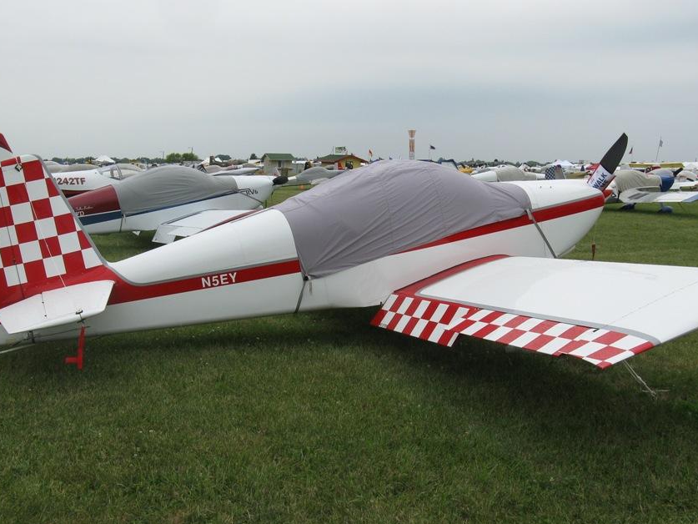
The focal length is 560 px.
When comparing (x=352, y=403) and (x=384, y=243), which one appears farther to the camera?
(x=384, y=243)

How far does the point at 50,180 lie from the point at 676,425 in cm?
470

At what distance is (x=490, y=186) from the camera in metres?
5.94

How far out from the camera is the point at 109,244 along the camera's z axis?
12.2 m

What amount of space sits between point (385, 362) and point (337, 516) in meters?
2.04

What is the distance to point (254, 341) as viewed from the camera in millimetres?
5204

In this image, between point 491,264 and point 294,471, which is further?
point 491,264

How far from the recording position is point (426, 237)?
526cm

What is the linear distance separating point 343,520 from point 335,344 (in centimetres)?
253

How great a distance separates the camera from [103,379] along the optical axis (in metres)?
4.18

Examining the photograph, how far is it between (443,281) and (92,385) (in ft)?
9.58

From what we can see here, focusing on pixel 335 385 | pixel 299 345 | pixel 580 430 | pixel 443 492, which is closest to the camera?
pixel 443 492

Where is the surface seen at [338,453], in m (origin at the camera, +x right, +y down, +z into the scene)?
(-0.06, 1.10, 3.23)

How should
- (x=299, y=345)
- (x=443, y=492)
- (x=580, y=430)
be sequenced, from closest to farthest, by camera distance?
1. (x=443, y=492)
2. (x=580, y=430)
3. (x=299, y=345)

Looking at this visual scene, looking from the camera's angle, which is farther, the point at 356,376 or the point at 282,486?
the point at 356,376

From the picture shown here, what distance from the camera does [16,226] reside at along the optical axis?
416 cm

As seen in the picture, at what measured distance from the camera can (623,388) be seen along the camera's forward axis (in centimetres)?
413

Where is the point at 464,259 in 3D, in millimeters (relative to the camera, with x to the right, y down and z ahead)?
(1114, -20, 5405)

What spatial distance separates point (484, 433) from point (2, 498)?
2606mm

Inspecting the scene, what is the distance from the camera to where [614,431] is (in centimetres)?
346

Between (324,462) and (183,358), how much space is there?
1.97 m

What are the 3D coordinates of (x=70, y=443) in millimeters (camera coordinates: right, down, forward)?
(-1627, 1060, 3339)

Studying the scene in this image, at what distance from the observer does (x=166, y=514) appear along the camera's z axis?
2738 mm
